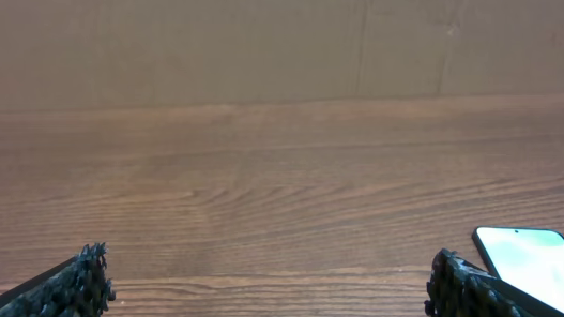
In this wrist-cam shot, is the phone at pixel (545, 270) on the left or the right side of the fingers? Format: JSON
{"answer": "right"}
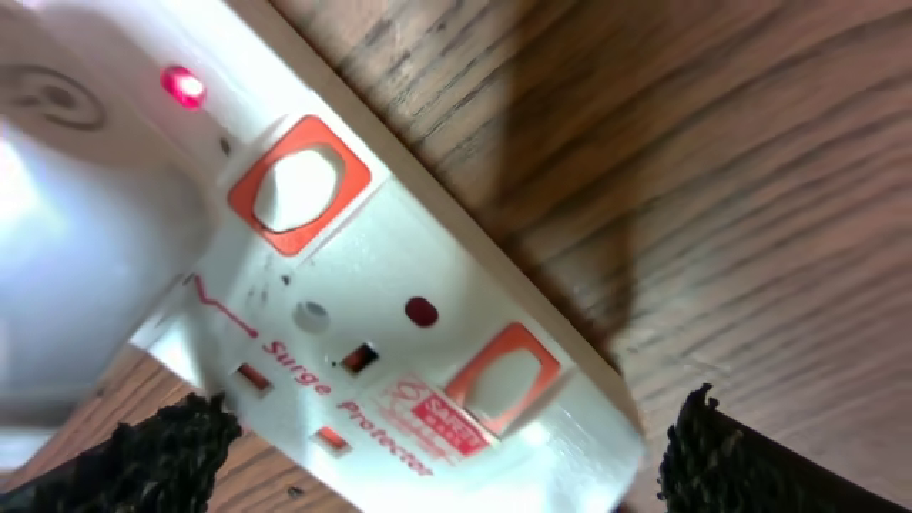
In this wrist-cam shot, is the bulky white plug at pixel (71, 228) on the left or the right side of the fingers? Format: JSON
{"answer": "left"}
